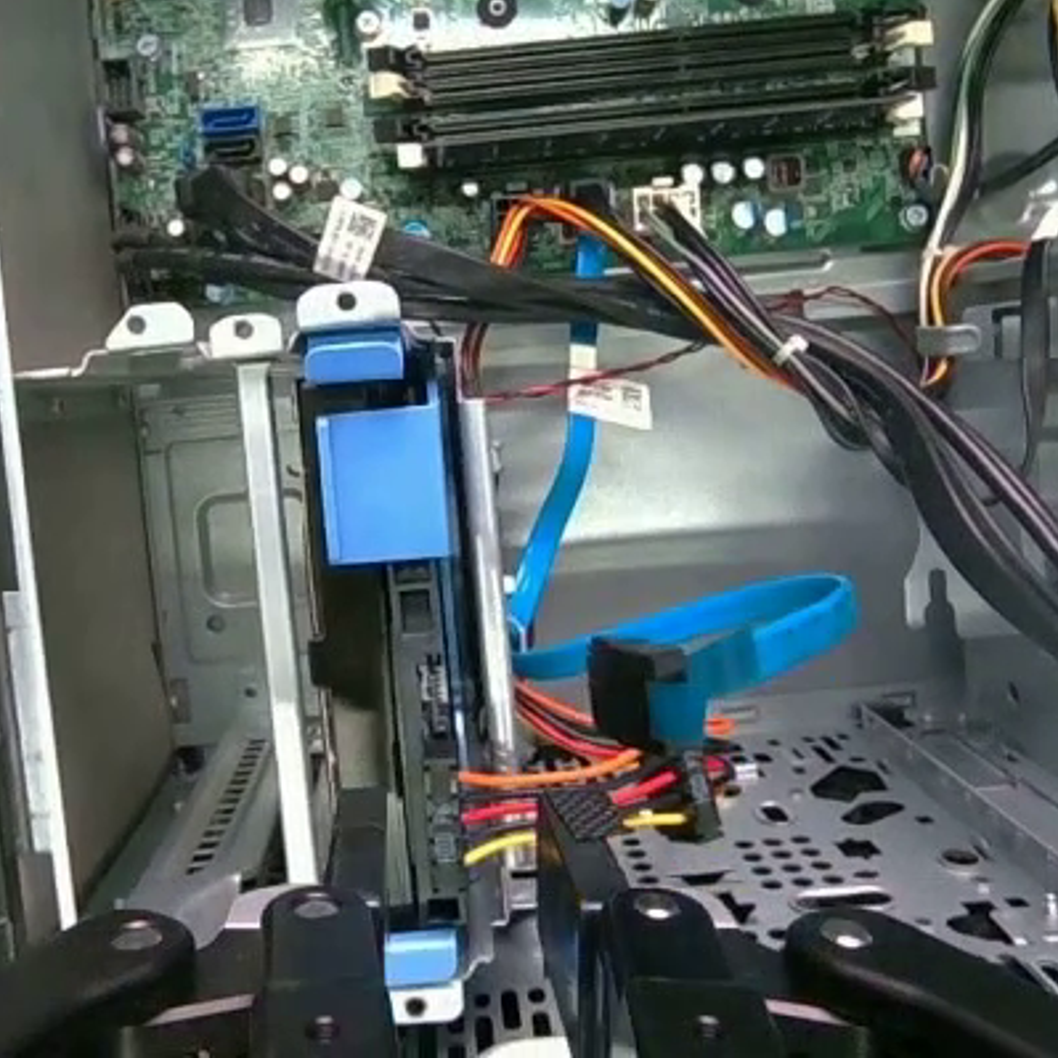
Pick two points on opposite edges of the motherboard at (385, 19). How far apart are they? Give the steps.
Real size ≈ 24.1 cm
Opposite edges: (96, 19), (921, 19)
Size in the image = 921 - 96 = 825 px
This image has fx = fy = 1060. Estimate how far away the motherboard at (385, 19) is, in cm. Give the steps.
Depth = focal length * real size / size in the image = 1060 * 24.1 / 825 = 31.0 cm
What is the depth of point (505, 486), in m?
0.34
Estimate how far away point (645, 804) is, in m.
0.19
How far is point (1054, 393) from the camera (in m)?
0.26
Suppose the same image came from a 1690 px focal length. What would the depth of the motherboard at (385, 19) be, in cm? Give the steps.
Depth = focal length * real size / size in the image = 1690 * 24.1 / 825 = 49.4 cm
